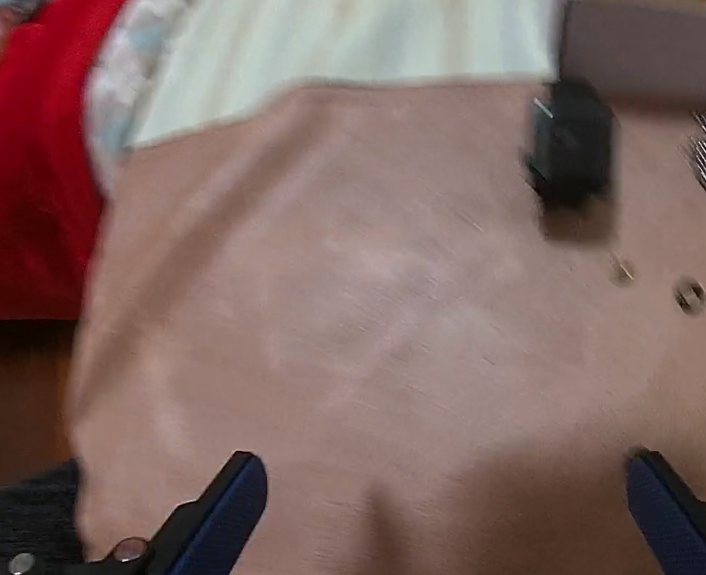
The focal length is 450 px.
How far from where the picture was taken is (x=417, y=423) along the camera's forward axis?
0.176 meters

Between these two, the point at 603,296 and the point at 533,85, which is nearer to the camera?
the point at 603,296

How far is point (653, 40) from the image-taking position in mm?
144

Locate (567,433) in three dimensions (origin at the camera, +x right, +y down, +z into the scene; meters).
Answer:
(0.084, 0.058, 0.155)

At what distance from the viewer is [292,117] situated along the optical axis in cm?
23.7

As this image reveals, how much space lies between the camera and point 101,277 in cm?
26.4

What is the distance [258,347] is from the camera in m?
0.210

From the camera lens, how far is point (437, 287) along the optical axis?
7.48 inches

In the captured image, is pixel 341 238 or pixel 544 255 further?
pixel 341 238

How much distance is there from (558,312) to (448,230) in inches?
2.39

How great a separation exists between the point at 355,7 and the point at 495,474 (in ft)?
0.957

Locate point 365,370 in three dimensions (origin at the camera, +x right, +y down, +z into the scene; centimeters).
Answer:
(0.5, 3.5, 19.0)

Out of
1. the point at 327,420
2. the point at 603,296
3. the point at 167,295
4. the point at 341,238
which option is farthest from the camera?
the point at 167,295

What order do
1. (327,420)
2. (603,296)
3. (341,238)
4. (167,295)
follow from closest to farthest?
(603,296) → (327,420) → (341,238) → (167,295)

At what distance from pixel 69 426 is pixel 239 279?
163mm

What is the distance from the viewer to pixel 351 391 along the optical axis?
0.621ft

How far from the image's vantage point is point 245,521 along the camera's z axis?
10.2 cm

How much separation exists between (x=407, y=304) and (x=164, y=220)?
0.160m

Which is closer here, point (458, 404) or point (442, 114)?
point (458, 404)

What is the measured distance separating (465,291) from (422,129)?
0.089m

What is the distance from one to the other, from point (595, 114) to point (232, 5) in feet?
1.032

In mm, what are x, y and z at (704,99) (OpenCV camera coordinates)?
(179, -108, 168)

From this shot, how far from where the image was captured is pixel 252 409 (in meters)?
0.202
